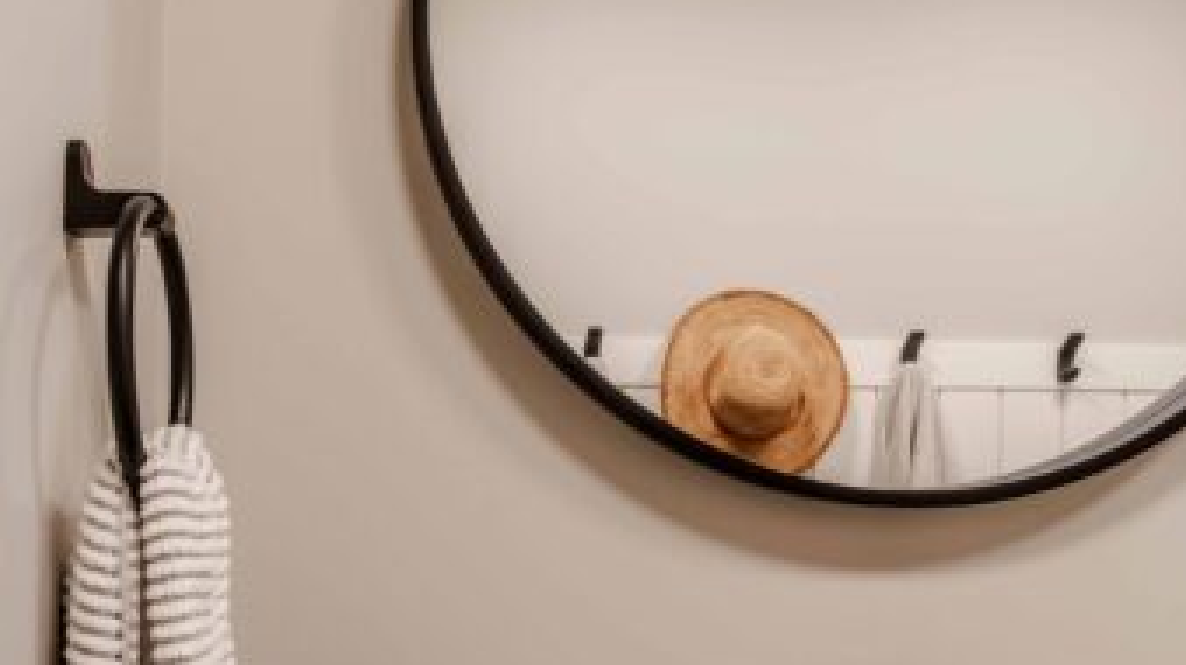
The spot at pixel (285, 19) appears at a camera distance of 5.5 ft.
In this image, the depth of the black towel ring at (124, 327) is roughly 4.6 ft.
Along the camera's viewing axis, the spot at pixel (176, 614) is 4.5 ft out.
